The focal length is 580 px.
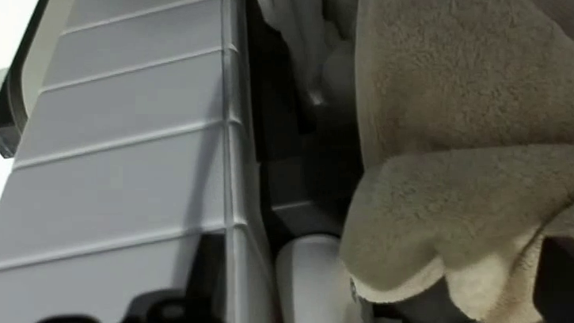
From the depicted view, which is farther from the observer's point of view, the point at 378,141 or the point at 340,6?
the point at 340,6

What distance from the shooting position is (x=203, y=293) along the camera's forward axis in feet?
0.41

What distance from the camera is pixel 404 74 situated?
0.28 m

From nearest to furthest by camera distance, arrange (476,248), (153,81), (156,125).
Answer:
(476,248)
(156,125)
(153,81)

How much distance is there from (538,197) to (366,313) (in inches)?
5.15

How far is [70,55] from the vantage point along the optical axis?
426mm

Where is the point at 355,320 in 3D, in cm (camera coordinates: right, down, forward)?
(3.6, 8.4, 30.3)

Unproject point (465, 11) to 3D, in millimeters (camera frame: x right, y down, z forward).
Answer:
(80, -67, 268)

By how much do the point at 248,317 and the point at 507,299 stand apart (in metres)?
0.12

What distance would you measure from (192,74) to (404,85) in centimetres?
14.8

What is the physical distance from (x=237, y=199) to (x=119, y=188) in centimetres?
6.6

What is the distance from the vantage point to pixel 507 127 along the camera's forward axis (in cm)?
26.4

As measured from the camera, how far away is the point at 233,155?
0.31 m

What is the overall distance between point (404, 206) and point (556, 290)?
103 mm

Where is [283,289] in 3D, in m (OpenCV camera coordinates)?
(-0.002, 0.067, 0.301)

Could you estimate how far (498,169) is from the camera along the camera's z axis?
24.9 centimetres

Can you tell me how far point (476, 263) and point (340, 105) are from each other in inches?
6.44

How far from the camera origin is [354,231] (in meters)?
0.26

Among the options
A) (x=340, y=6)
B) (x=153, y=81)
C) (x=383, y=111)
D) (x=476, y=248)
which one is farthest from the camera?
(x=340, y=6)

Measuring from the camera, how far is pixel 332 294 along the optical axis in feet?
0.96

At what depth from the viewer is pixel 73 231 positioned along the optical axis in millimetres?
285

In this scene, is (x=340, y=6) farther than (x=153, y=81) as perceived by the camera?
Yes

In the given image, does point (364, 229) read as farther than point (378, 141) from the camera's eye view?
No
